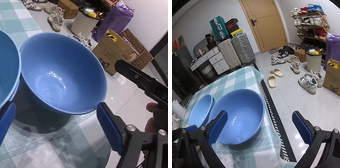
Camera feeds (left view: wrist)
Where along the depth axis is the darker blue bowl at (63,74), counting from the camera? Roughly 310 mm.
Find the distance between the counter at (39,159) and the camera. Roughly 201 mm.
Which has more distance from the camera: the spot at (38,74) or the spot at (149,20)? The spot at (149,20).
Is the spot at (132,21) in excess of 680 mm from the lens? Yes.
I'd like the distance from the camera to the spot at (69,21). Roughly 1648 mm.
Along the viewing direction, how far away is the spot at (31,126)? Roughly 227 mm.
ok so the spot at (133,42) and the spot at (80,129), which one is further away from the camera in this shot The spot at (133,42).
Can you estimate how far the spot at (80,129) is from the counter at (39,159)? Roughly 122 mm.
